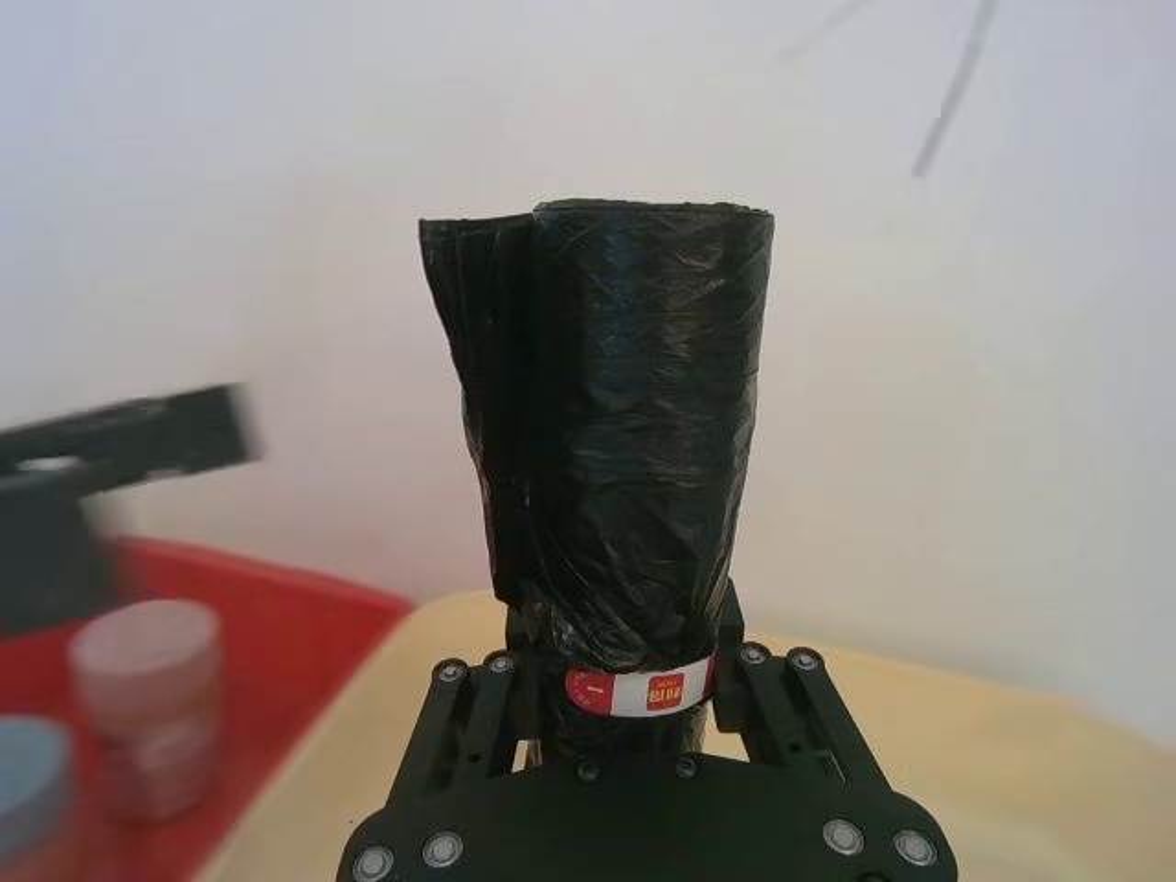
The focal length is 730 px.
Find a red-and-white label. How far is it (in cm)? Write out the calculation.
Location: (638, 689)
Edge pixels: (569, 698), (710, 684)
Size in the image = √((710 - 569)² + (698 - 684)²) = 142 px
True size ≈ 2.7 cm
Depth = focal length · true size / size in the image = 730 · 2.7 / 142 = 13.9 cm
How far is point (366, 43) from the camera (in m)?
0.362
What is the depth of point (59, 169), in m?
0.405
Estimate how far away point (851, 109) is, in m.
0.340
